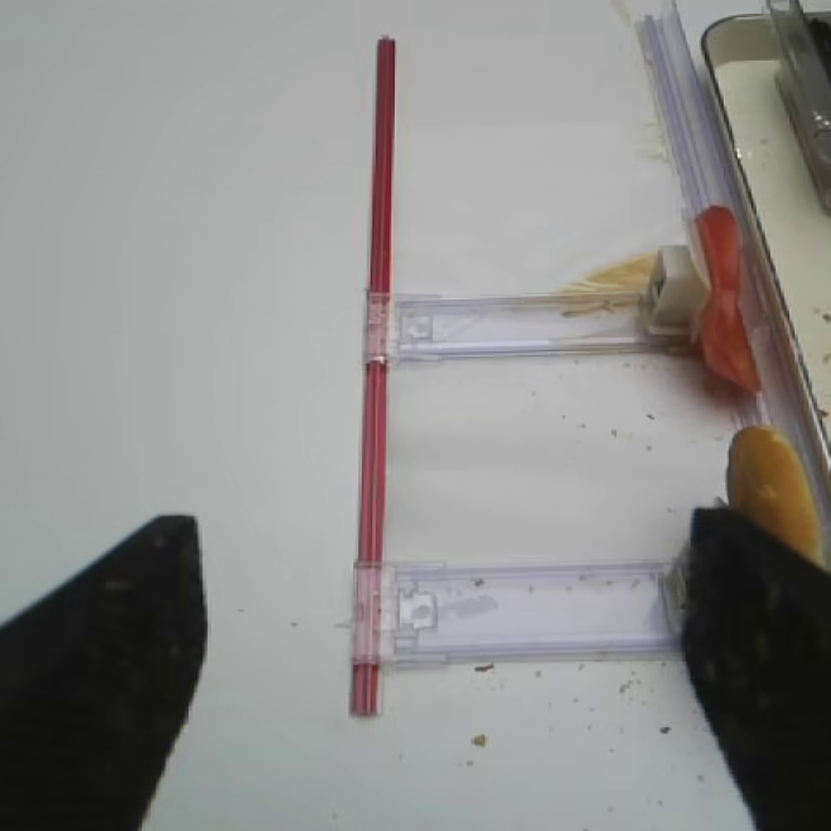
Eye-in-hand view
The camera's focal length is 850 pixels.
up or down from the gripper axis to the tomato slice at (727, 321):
down
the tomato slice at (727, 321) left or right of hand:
right
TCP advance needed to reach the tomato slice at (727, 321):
23 centimetres
